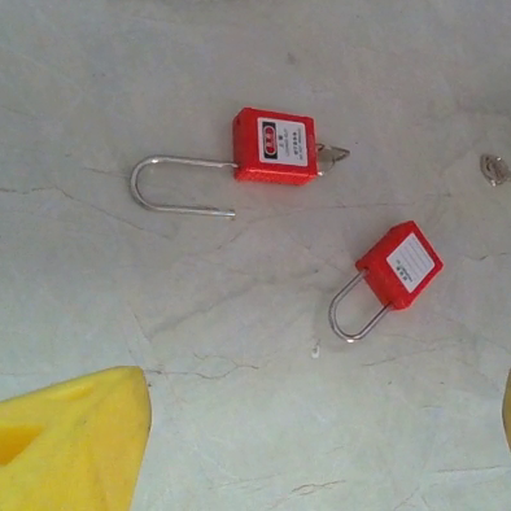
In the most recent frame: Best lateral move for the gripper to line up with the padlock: right.
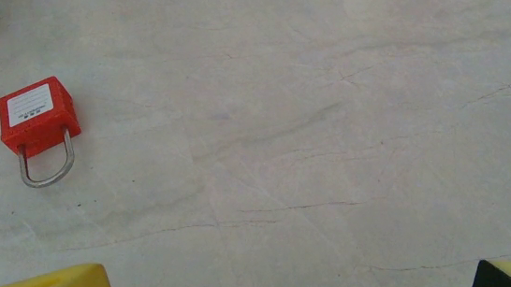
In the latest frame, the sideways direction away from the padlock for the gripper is right.
